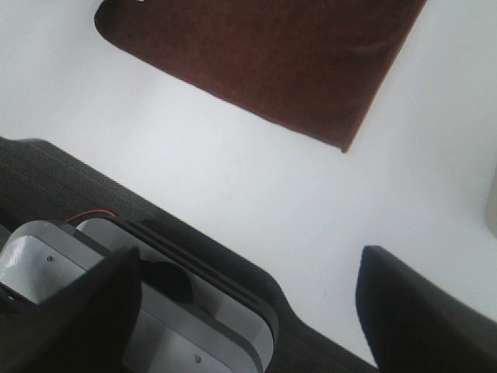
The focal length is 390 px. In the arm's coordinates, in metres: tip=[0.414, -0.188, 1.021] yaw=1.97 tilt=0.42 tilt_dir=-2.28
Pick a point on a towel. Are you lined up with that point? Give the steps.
Towel: at (263, 55)
Going straight down, the gripper lands at: (295, 207)
Gap right in the image ≈ -0.035 m
Gap up in the image ≈ 0.159 m
Image right, in the arm's axes = (cos(yaw), sin(yaw)) = (cos(1.97), sin(1.97)) = (-0.389, 0.921)
Image up, in the arm's axes = (-sin(yaw), cos(yaw)) = (-0.921, -0.389)
Move = gap right × image right + gap up × image up = -0.035 × (-0.389, 0.921) + 0.159 × (-0.921, -0.389) = (-0.133, -0.094) m
Goal = tip + move = (0.414, -0.188) + (-0.133, -0.094) = (0.281, -0.282) m
Length of the move = √((-0.133)² + (-0.094)²) = 0.163 m
Lined up (within 0.02 m)? 0.163 ≥ 0.02, so no
